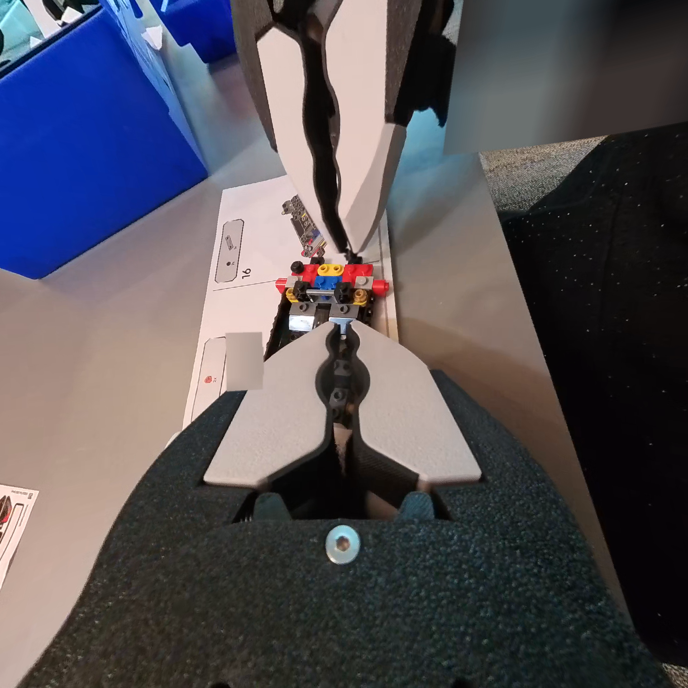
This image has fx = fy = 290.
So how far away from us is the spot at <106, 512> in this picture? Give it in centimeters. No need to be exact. 16 cm.
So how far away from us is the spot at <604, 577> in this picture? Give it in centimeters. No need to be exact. 10 cm.
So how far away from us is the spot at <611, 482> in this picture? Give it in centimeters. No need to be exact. 12 cm.
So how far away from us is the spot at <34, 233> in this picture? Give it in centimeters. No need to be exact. 23 cm.
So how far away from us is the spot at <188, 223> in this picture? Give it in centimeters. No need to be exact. 24 cm.
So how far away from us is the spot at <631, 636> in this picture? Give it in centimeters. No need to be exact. 4 cm.
